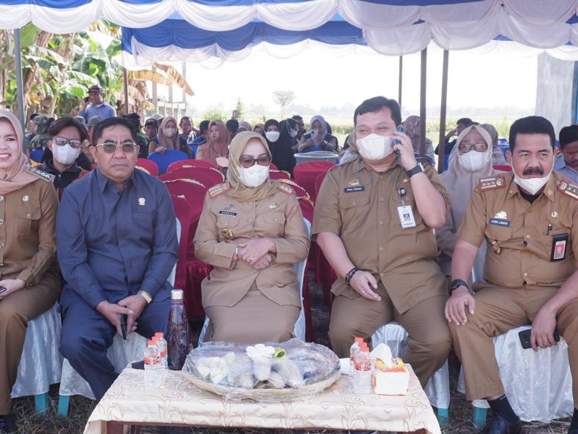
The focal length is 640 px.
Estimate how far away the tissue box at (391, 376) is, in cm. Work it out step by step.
Edges: (392, 358), (392, 395)
Real span ≈ 12.5 cm
Span in the image = 395 − 358 = 37 px
Distance = focal length × real span ÷ span in the image = 640 × 12.5 ÷ 37 = 216.2 cm
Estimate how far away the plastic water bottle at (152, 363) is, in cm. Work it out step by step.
Edges: (150, 340), (153, 386)
Real span ≈ 16.3 cm
Span in the image = √((153 − 150)² + (386 − 340)²) = 46 px
Distance = focal length × real span ÷ span in the image = 640 × 16.3 ÷ 46 = 226.8 cm
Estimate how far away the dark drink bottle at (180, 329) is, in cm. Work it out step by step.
Edges: (177, 289), (179, 370)
Real span ≈ 31.9 cm
Span in the image = √((179 − 177)² + (370 − 289)²) = 81 px
Distance = focal length × real span ÷ span in the image = 640 × 31.9 ÷ 81 = 252.0 cm
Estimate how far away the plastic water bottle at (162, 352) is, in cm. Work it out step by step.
Edges: (157, 332), (166, 369)
Real span ≈ 13.7 cm
Span in the image = √((166 − 157)² + (369 − 332)²) = 38 px
Distance = focal length × real span ÷ span in the image = 640 × 13.7 ÷ 38 = 230.7 cm
